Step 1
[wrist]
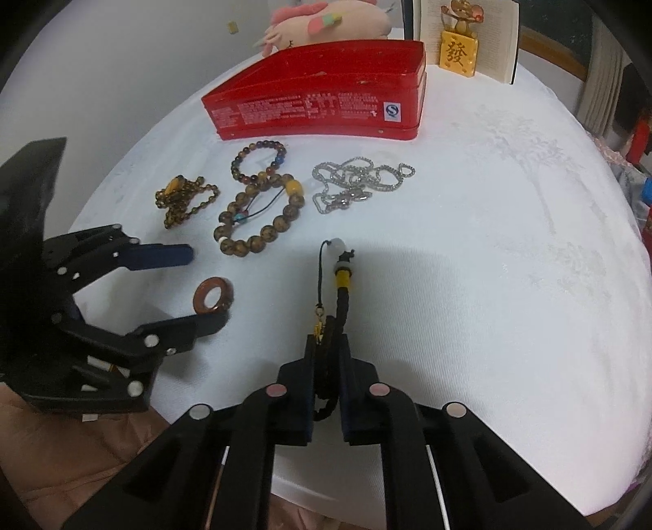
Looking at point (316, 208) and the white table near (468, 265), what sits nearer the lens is the white table near (468, 265).
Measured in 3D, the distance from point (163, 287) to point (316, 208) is 140 mm.
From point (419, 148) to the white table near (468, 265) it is 124 mm.
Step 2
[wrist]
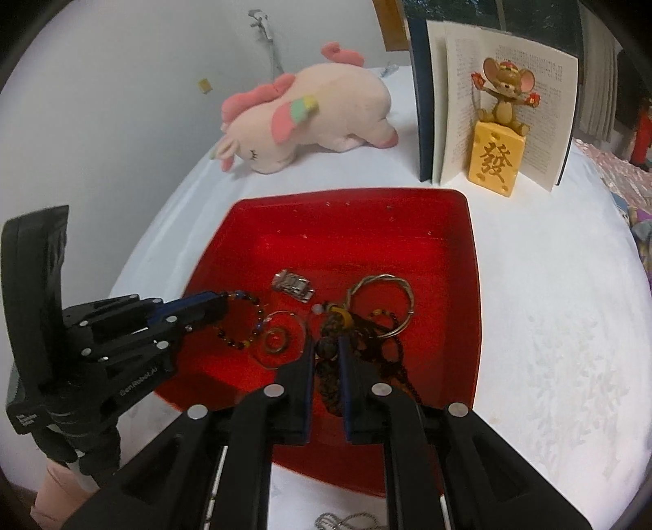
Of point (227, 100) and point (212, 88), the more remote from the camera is point (212, 88).
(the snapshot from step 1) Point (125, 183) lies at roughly 320 mm from the camera.
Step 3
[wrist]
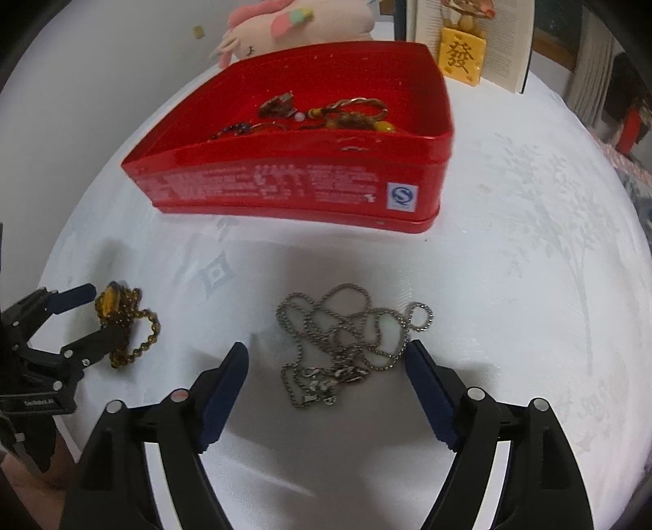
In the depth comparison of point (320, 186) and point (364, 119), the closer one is point (320, 186).
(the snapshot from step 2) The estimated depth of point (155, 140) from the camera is 876 mm.
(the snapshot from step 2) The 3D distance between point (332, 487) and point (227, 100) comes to 505 mm.
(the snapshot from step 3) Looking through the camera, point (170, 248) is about 178 mm away.
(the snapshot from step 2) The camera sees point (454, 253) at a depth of 208 mm.
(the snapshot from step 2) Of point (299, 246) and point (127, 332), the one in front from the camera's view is point (127, 332).
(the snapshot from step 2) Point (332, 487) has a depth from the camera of 150 mm.
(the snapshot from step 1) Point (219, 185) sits 221 mm from the camera.
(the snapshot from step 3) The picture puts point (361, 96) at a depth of 234 mm.
